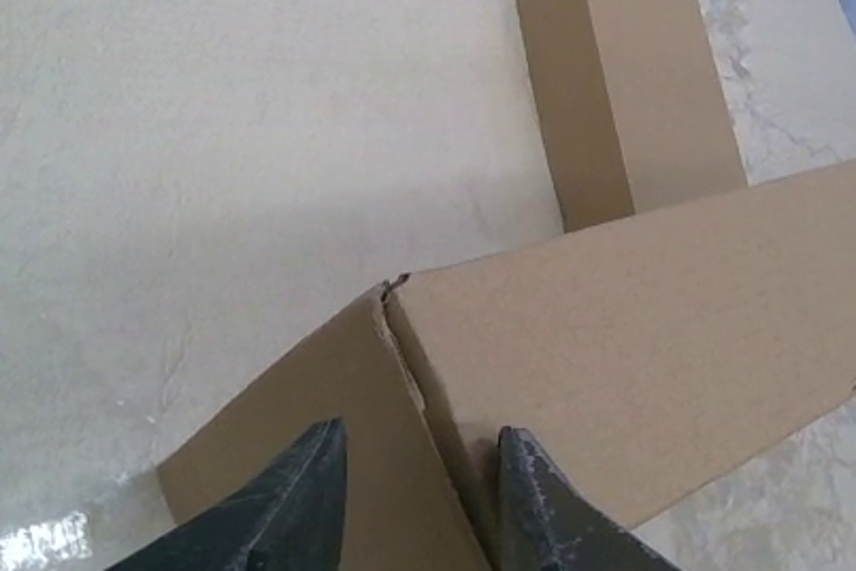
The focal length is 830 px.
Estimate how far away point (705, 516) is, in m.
0.425
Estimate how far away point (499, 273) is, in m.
0.163
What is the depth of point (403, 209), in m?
0.388
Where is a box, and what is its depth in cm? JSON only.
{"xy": [633, 116], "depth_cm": 41.8}
